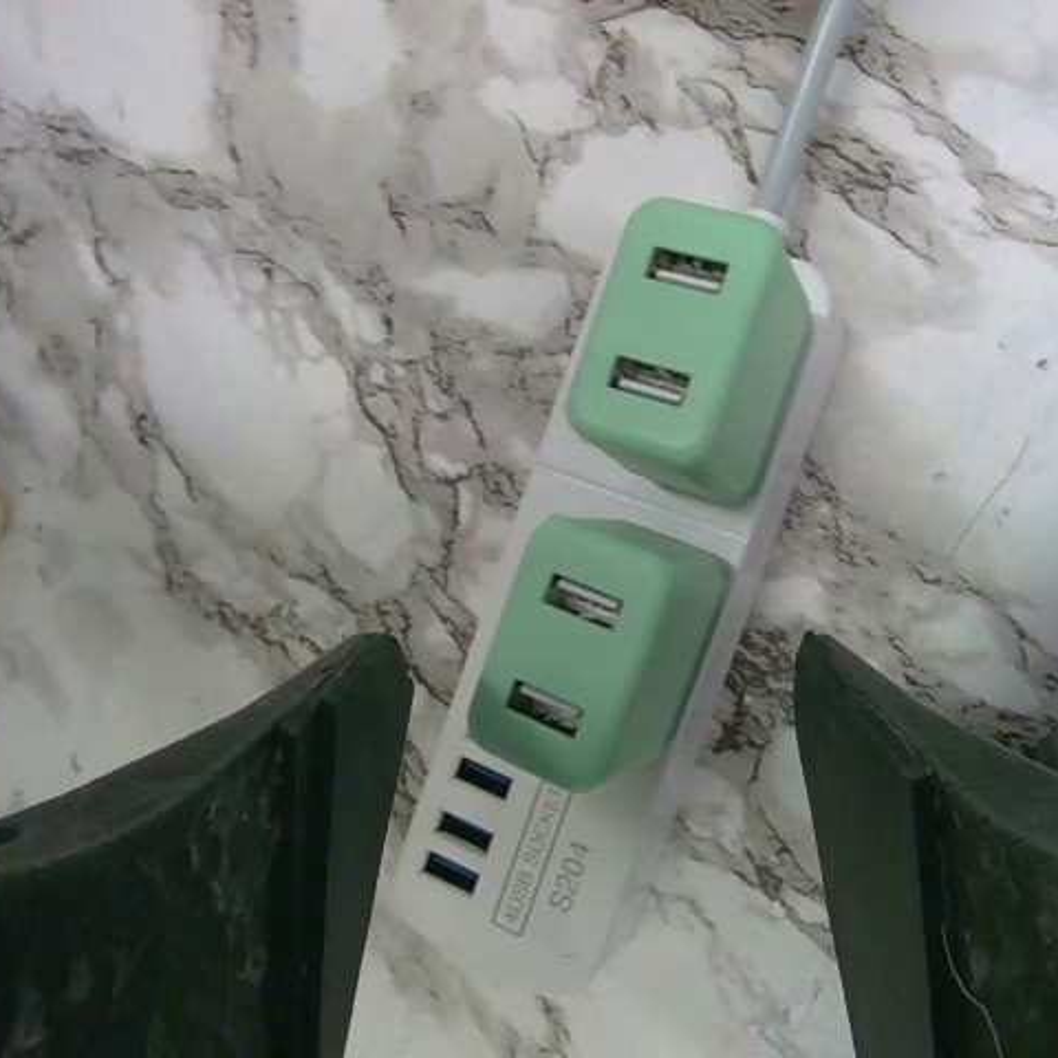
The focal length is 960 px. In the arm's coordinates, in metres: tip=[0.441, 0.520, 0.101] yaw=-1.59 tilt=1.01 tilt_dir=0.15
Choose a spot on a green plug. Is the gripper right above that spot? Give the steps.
Green plug: pixel (620, 589)
Spot straight below the gripper: (595, 655)
Error right in the picture ≈ 0.005 m
Error up in the picture ≈ 0.010 m
Picture right, in the arm's axes = (cos(yaw), sin(yaw)) = (cos(-1.59), sin(-1.59)) = (-0.019, -1.000)
Picture up, in the arm's axes = (-sin(yaw), cos(yaw)) = (1.000, -0.019)
Move = error right · picture right + error up · picture up = 0.005 · (-0.019, -1.000) + 0.010 · (1.000, -0.019) = (0.010, -0.005) m
New position = tip + move = (0.441, 0.520) + (0.010, -0.005) = (0.451, 0.515) m
Distance to move = √(0.010² + (-0.005)²) = 0.011 m
Lined up (within 0.02 m)? 0.011 < 0.02, so yes
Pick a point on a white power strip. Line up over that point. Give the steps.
White power strip: pixel (567, 858)
Spot straight below the gripper: (595, 655)
Error right in the picture ≈ -0.021 m
Error up in the picture ≈ -0.041 m
Picture right, in the arm's axes = (cos(yaw), sin(yaw)) = (cos(-1.59), sin(-1.59)) = (-0.019, -1.000)
Picture up, in the arm's axes = (-sin(yaw), cos(yaw)) = (1.000, -0.019)
Move = error right · picture right + error up · picture up = -0.021 · (-0.019, -1.000) + (-0.041) · (1.000, -0.019) = (-0.041, 0.022) m
New position = tip + move = (0.441, 0.520) + (-0.041, 0.022) = (0.400, 0.542) m
Distance to move = √((-0.041)² + 0.022²) = 0.047 m
Lined up before the move (within 0.02 m)? 0.047 ≥ 0.02, so no
